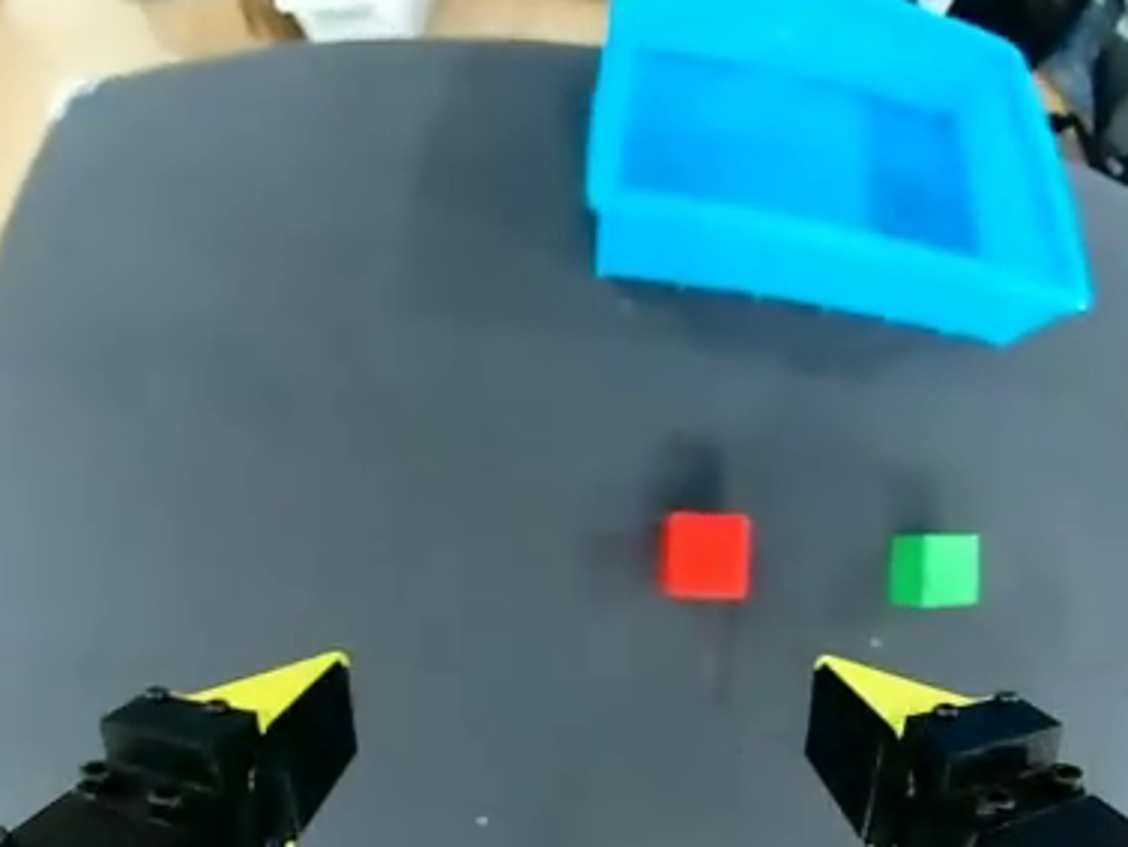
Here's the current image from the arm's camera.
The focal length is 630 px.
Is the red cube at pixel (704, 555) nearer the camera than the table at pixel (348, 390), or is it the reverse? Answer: Pretty sure it's the red cube.
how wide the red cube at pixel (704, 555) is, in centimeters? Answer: 3.6 centimeters wide.
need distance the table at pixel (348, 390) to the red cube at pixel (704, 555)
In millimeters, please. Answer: Straight line: 165 millimeters.
